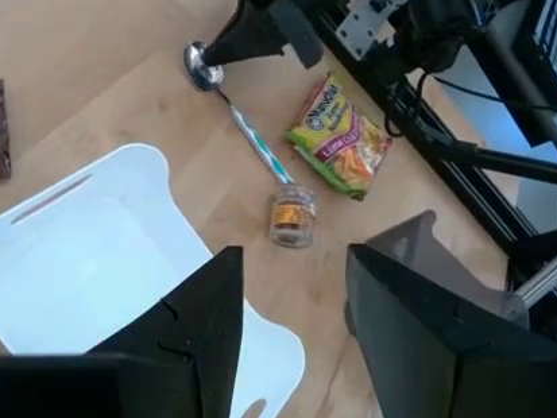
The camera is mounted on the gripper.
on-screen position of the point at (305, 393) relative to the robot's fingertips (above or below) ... Below.
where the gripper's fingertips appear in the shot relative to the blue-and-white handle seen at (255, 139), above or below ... Below.
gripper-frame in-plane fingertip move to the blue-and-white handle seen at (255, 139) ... 0.7 cm left, 5.6 cm down.
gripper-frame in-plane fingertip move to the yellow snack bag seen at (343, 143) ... 8.7 cm right, 6.6 cm down.
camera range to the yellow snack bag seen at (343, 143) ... 47.1 cm.
